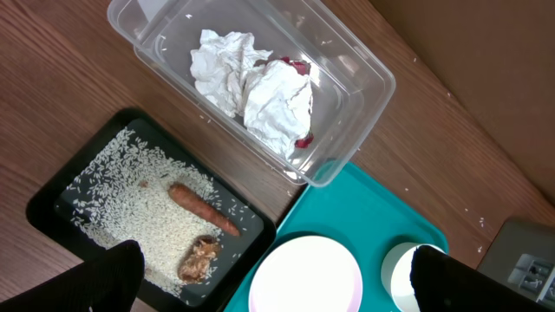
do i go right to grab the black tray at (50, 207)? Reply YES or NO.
NO
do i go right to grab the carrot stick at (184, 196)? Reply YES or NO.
NO
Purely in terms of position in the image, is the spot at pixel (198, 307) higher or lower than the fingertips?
lower
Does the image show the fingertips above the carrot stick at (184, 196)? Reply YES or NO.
NO
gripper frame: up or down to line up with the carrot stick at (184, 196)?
down
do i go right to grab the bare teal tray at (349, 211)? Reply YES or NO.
YES
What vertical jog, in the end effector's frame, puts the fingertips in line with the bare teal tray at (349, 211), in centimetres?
21.8 centimetres down
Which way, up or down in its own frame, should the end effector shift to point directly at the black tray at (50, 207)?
down
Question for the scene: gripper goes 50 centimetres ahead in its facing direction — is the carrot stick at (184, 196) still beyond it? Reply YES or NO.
NO
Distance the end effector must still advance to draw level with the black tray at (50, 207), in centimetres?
22.6 centimetres
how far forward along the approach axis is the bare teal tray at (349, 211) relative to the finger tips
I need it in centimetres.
31.4 centimetres
